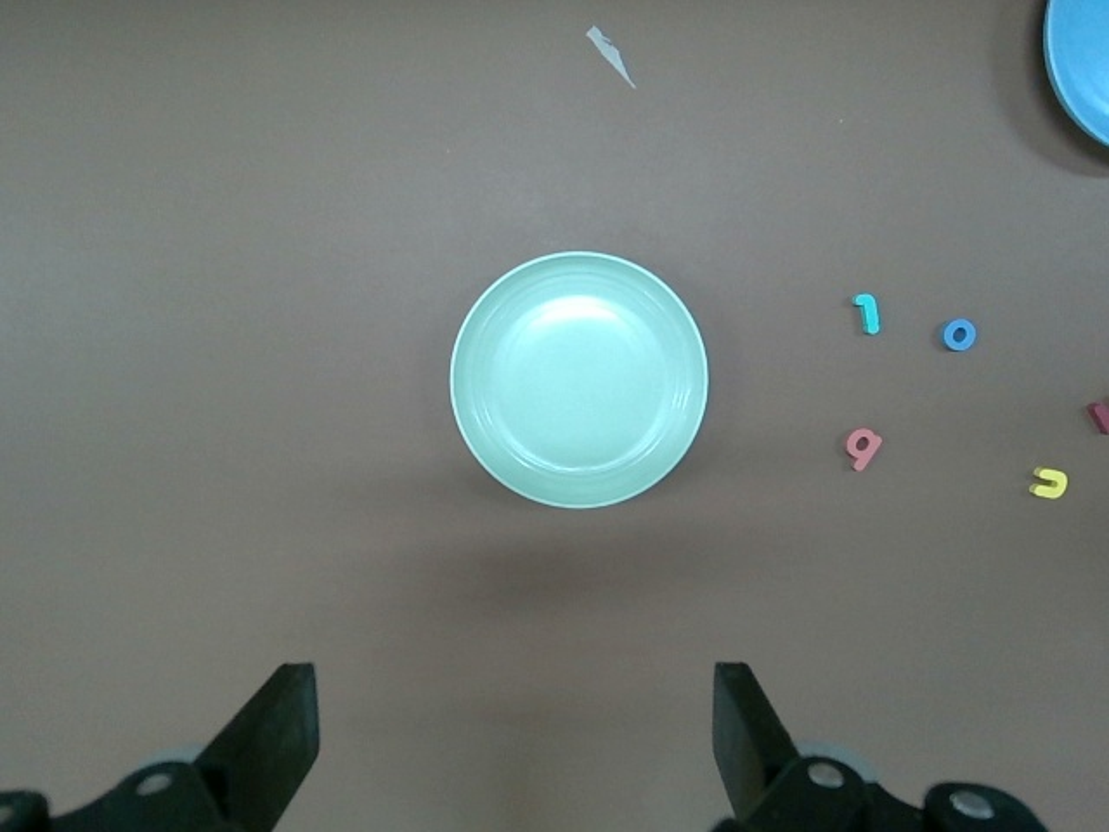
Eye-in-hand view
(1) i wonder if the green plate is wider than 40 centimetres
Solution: no
